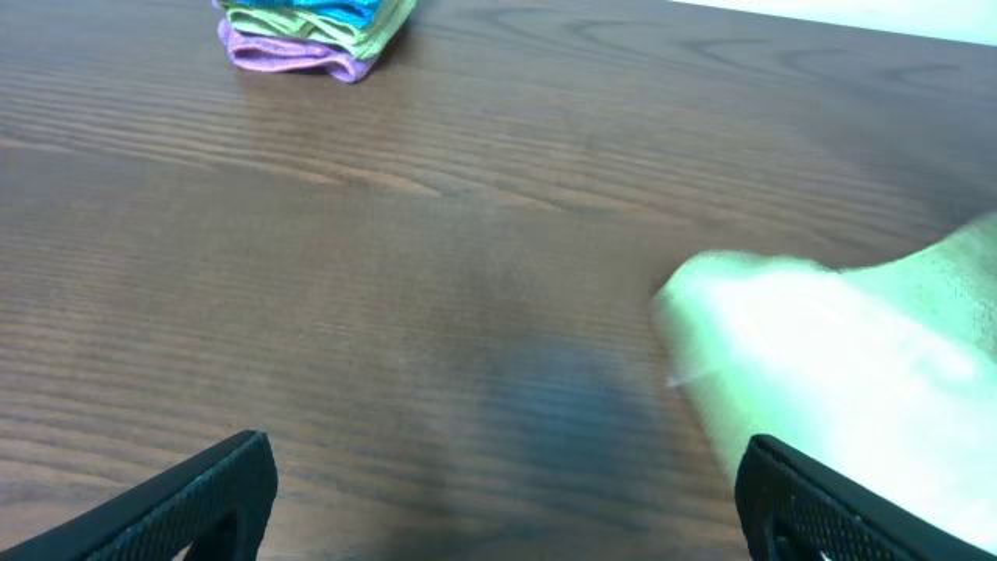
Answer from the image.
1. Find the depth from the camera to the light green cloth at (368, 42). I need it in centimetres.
35.5cm from the camera.
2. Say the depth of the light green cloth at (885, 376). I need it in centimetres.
Depth: 26.1cm.
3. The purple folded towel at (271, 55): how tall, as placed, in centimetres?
Its top is 2.1cm up.
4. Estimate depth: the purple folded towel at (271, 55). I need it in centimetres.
Close to 36.1cm.
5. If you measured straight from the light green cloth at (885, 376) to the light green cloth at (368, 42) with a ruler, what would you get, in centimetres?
Approximately 37.8cm.
